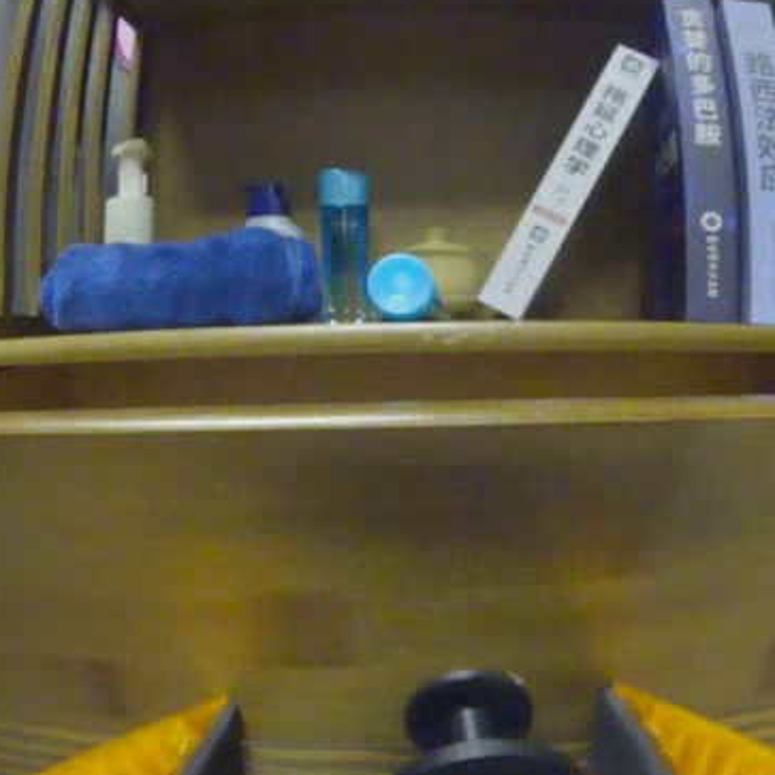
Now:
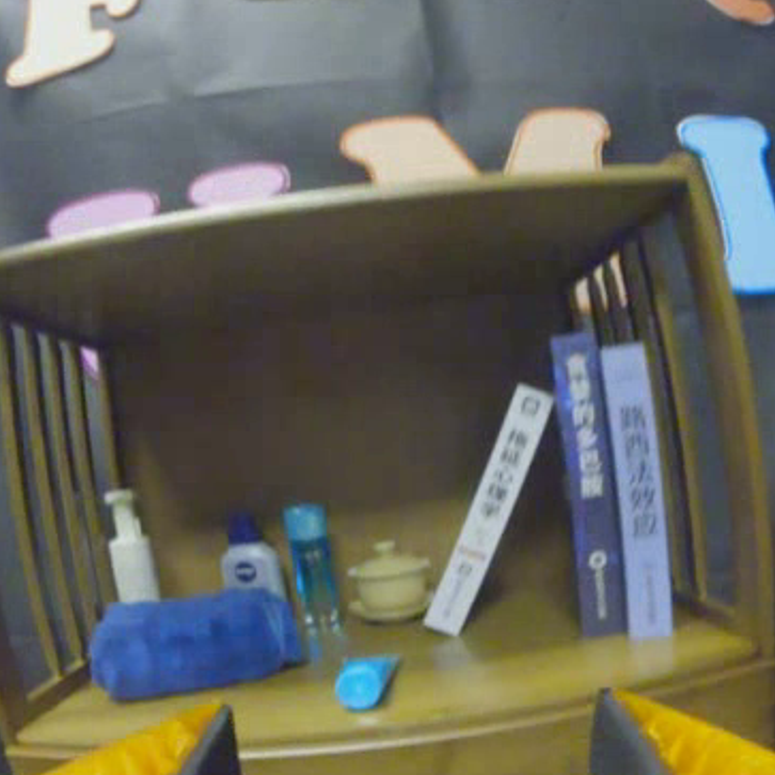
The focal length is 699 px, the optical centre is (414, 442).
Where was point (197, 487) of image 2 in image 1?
[220, 174]
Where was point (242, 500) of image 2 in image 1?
[269, 192]
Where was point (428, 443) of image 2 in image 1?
[493, 153]
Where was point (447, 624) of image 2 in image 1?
[507, 303]
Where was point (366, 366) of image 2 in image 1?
[435, 65]
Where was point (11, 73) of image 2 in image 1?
out of view
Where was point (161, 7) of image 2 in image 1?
out of view
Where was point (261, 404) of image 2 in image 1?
[310, 93]
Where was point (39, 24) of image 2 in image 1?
out of view
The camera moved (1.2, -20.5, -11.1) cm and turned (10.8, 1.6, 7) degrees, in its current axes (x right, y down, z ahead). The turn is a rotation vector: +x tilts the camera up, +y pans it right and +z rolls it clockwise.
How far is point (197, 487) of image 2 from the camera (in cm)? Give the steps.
In image 1: (220, 174)
Lens distortion: too large to triangulate
Depth by eye ~ 75.0 cm
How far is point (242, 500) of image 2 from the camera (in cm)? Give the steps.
In image 1: (269, 192)
Lens distortion: too large to triangulate
Depth by eye ~ 75.4 cm
